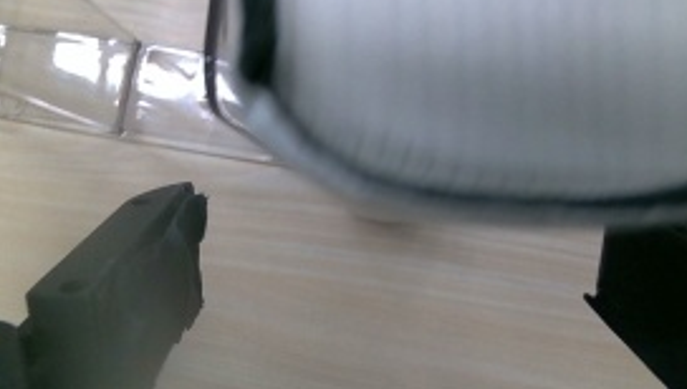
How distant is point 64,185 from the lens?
0.263 meters

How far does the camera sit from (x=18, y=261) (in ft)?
0.865

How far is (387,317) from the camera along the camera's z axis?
24.6 cm

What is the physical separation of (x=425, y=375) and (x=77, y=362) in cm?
20.0

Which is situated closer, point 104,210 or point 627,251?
point 627,251

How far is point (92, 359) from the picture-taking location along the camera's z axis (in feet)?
0.217

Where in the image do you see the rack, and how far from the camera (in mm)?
(54,18), 267 mm

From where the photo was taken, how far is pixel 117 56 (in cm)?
26.3

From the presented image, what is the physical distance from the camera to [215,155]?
25.7cm

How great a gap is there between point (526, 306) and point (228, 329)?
0.134m

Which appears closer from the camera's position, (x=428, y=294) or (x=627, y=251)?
(x=627, y=251)

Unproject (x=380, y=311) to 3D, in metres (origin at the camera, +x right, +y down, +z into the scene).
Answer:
(0.016, 0.052, 0.247)

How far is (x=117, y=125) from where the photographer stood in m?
0.262

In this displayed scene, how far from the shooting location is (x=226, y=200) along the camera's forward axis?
25.5 centimetres

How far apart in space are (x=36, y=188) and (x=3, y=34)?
0.078 metres

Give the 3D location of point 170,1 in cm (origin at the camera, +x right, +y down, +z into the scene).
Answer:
(-8.3, -9.3, 26.2)

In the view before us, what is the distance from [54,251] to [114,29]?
11.0 centimetres

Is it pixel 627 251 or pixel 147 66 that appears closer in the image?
pixel 627 251
